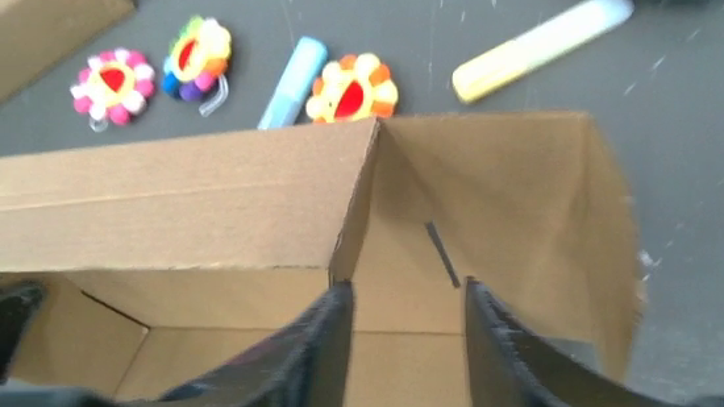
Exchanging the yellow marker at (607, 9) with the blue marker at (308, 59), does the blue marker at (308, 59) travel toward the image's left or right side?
right

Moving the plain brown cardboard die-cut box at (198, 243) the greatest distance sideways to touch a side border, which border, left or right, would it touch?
right

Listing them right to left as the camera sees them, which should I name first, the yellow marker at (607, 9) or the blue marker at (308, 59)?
the yellow marker

